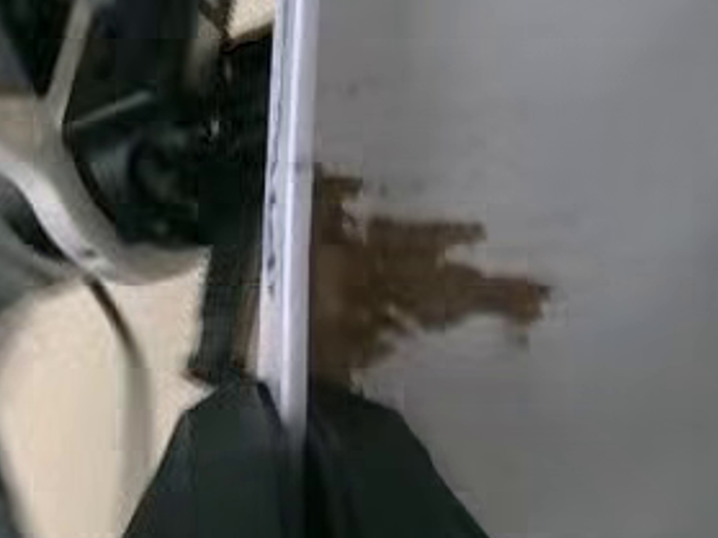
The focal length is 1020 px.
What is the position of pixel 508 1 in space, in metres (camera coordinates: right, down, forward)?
(0.017, -0.031, 0.123)

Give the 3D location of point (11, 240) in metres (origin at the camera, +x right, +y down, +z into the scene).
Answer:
(-0.081, -0.007, 0.230)

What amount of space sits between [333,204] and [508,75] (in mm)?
30

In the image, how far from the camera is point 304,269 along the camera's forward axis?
3.52 inches

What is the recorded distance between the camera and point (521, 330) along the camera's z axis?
113 mm

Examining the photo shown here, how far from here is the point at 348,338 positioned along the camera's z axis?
0.100m

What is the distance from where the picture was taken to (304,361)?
87 millimetres

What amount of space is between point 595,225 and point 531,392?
2.1 cm

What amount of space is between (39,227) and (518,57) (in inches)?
5.10

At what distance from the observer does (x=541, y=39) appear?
0.125 meters

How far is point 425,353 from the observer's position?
4.25 inches

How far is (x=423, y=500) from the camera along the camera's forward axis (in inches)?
2.90

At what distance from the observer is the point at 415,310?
106 mm

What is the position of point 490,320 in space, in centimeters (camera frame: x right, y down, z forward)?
(1.4, 0.6, 11.2)

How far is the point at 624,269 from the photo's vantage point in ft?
0.398
